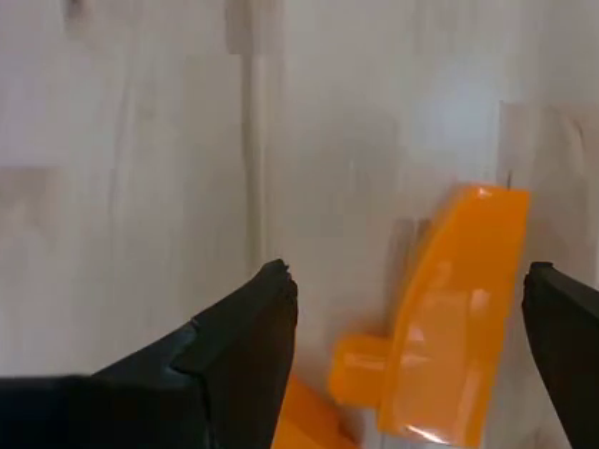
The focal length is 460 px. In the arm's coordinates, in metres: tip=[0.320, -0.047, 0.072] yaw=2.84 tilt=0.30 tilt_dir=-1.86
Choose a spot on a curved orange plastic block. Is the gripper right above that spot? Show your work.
Curved orange plastic block: at (451, 315)
Where the gripper would land: (396, 239)
Error right in the image ≈ 0.018 m
Error up in the image ≈ -0.023 m
Image right, in the arm's axes = (cos(yaw), sin(yaw)) = (cos(2.84), sin(2.84)) = (-0.955, 0.297)
Image up, in the arm's axes = (-sin(yaw), cos(yaw)) = (-0.297, -0.955)
Move = error right * image right + error up * image up = 0.018 * (-0.955, 0.297) + (-0.023) * (-0.297, -0.955) = (-0.010, 0.027) m
Target = tip + move = (0.320, -0.047) + (-0.010, 0.027) = (0.310, -0.020) m
Length of the move = sqrt((-0.010)^2 + 0.027^2) = 0.029 m
Lined up (within 0.02 m)? 0.029 >= 0.02, so no
